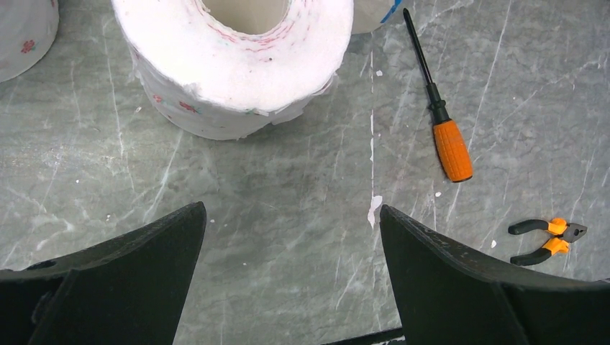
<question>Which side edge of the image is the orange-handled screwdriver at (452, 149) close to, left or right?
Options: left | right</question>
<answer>right</answer>
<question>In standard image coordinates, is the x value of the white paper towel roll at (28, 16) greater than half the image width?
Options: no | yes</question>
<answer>no</answer>
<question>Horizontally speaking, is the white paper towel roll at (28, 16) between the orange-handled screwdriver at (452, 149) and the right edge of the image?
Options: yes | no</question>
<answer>no</answer>
